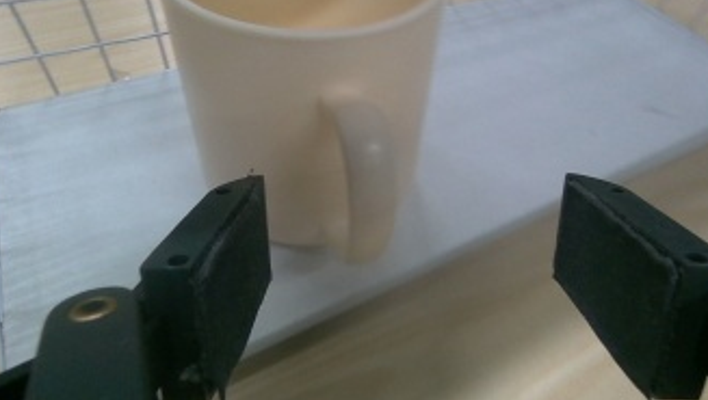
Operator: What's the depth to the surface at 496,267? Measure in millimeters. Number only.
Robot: 195
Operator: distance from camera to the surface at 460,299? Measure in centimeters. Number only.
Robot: 18.4
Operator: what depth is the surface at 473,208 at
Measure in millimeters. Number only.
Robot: 198
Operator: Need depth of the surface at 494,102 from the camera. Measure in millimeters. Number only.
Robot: 242
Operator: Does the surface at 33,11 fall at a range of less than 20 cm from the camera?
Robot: No
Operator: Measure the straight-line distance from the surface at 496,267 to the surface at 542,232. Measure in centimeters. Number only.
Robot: 3.1
